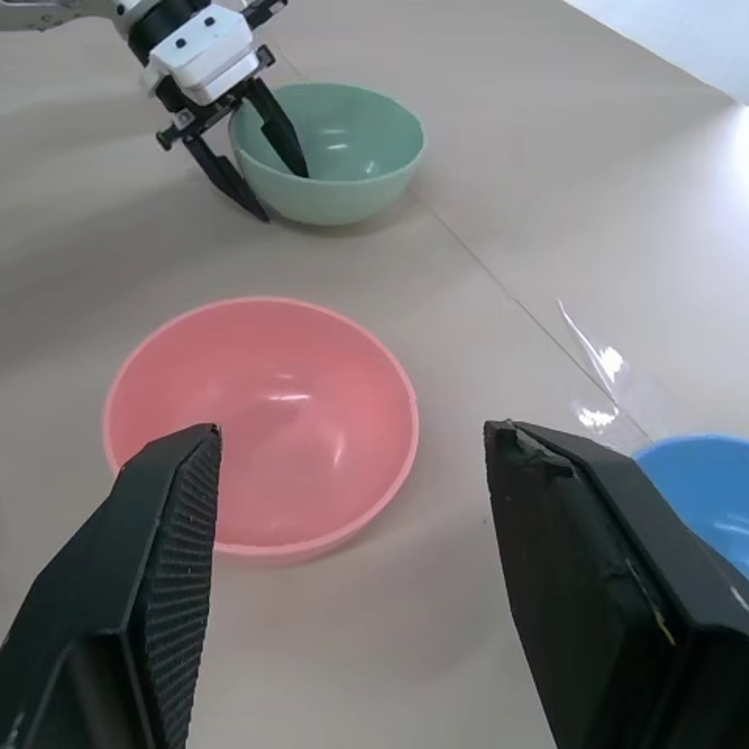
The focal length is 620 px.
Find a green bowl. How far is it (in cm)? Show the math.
Pixel: (359, 136)
Opposite edges: (236, 154), (422, 154)
Size in pixels = 422 - 236 = 186 px
True size ≈ 13.0 cm
Depth = focal length · true size / size in pixels = 620 · 13.0 / 186 = 43.3 cm
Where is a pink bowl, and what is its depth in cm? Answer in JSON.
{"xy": [311, 401], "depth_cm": 33.0}
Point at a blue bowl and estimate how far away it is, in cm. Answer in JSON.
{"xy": [737, 490], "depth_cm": 27.7}
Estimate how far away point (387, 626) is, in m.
0.262
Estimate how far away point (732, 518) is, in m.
0.282
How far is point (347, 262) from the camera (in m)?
0.408
